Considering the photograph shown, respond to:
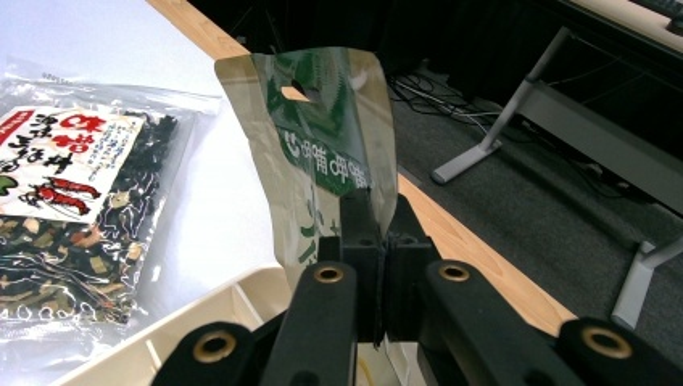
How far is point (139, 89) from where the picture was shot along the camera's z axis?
0.350m

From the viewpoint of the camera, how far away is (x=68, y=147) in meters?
0.267

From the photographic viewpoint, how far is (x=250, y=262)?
10.49 inches

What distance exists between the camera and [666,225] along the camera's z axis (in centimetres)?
157.4

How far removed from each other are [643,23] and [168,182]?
1.025 meters

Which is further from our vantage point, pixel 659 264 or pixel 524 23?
pixel 524 23

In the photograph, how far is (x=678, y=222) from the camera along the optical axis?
1617mm

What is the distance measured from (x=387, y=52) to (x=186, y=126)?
1.398m

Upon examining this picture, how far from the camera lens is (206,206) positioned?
0.953 feet

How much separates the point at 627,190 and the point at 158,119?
199.9 centimetres

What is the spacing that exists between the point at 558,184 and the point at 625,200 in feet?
1.170

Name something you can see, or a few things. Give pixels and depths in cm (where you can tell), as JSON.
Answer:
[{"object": "cream box", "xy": [186, 320], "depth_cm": 18.4}, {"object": "green pouch", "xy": [321, 111]}]

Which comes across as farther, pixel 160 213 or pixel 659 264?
pixel 659 264

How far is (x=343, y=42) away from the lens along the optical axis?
1508 mm

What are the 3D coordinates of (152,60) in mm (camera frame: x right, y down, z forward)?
(-221, -156, 408)

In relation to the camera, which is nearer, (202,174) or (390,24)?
(202,174)

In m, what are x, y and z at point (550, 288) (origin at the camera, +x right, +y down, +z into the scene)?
(0.712, 0.327, 1.185)

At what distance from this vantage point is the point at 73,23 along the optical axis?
16.48 inches
